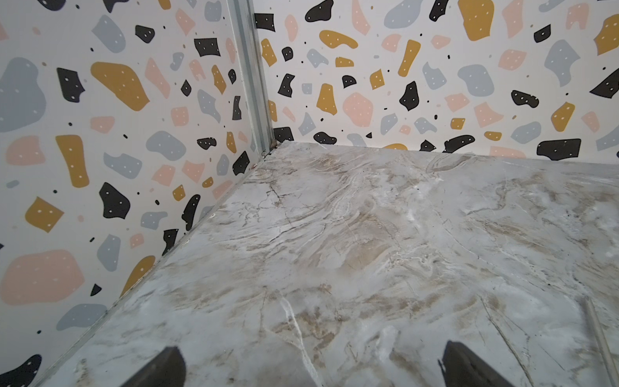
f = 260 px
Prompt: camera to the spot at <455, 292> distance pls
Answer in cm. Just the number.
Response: 23.2

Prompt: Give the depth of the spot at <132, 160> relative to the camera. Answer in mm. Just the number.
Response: 325

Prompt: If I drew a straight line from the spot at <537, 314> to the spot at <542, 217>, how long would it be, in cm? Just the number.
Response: 13.9

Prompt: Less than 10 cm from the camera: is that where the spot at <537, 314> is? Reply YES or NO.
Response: NO

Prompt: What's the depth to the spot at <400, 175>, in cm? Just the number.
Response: 40.1

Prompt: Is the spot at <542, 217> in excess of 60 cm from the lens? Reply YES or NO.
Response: NO

